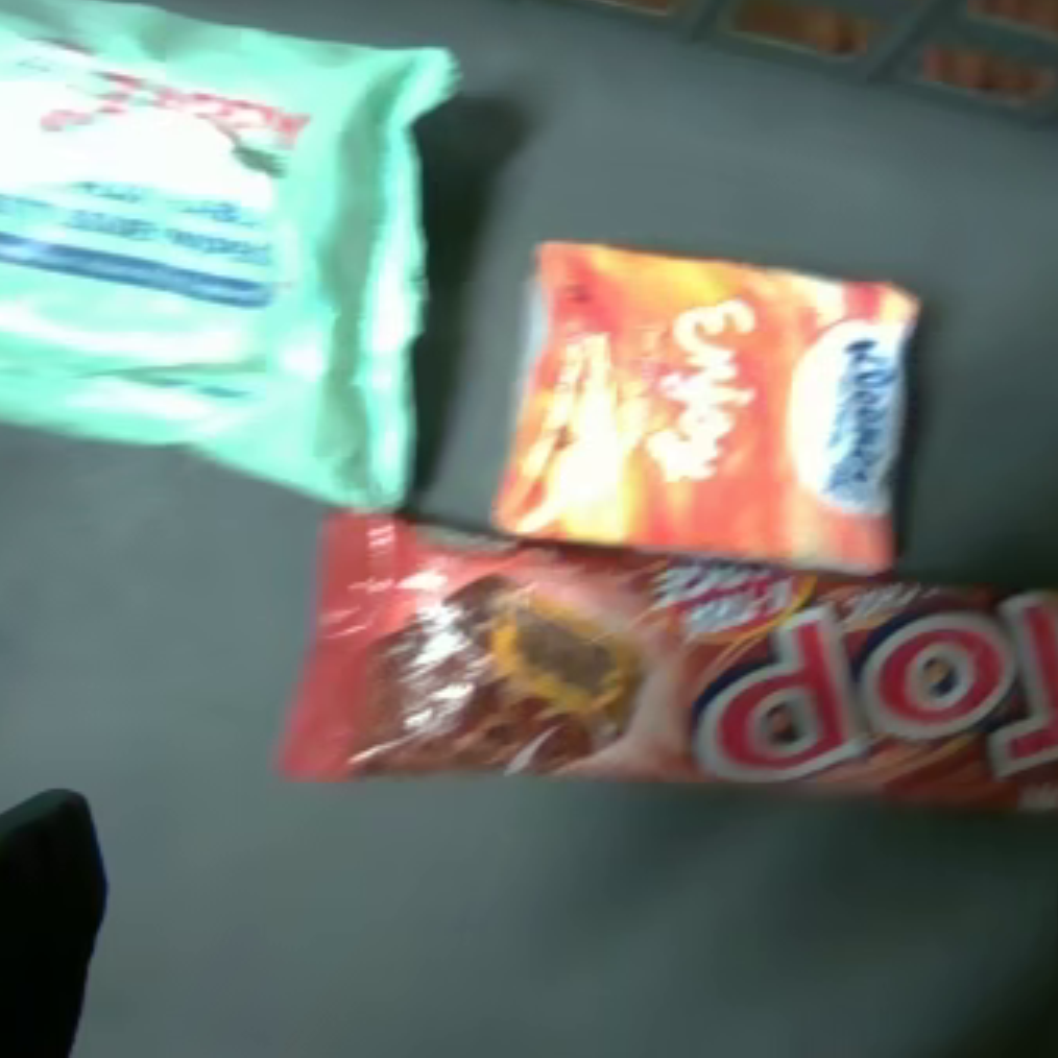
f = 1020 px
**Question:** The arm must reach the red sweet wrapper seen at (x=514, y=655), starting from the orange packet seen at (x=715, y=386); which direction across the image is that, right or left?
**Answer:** Left.

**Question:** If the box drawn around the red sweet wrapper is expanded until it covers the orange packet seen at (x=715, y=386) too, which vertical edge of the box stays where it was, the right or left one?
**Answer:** Left.

